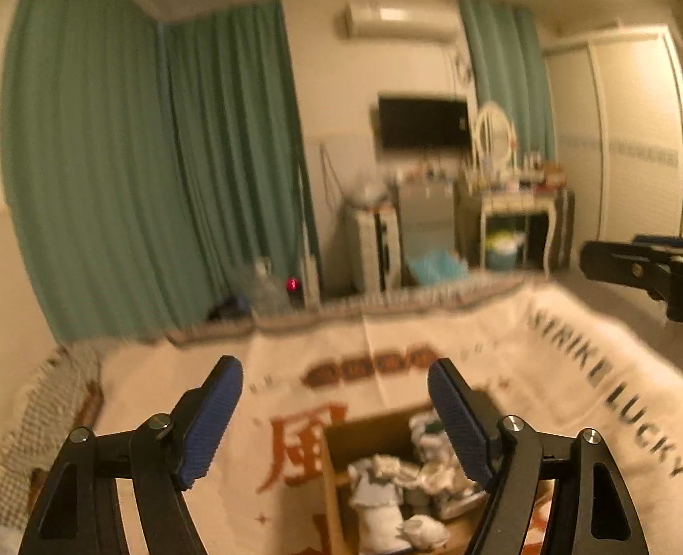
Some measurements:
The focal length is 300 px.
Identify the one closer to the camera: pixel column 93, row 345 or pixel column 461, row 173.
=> Pixel column 93, row 345 is closest.
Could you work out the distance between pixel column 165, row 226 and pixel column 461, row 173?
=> It comes to 209 cm.
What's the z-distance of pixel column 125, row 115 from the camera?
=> It's roughly 112 cm from the lens.
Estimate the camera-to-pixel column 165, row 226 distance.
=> The camera is 160 cm from pixel column 165, row 226.
